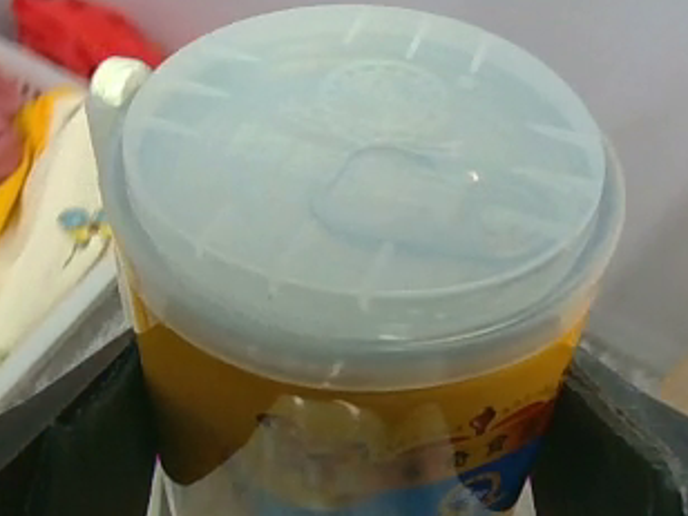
Compute the depth of point <10, 438> in camera coordinates. [centimeters]
10

Say whether point <193, 258> is located less than 4.7 cm from the camera that shot this. (yes/no)
no

Work out how far point <168, 190> is from the camera's viewpoint. [centimeters]
10

Estimate the camera's range to point <318, 325>. [centimeters]
9

For point <262, 43> and point <304, 387>, whose distance to the camera is larger?
point <262, 43>

From where this photo was taken, how far away is point <508, 260> (centimeters)?
10

How long would a straight line from point <318, 325> to point <10, 438> be (centimeters)?
4

